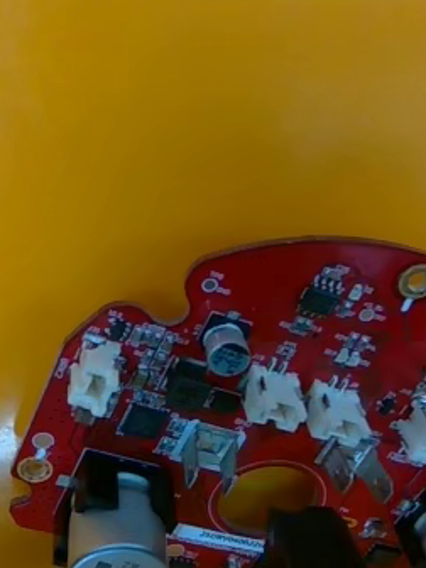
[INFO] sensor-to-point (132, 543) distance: 104 mm.
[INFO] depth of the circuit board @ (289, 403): 104 mm.
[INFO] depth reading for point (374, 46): 103 mm.
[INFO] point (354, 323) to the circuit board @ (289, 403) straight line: 16 mm.
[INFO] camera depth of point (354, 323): 106 mm.
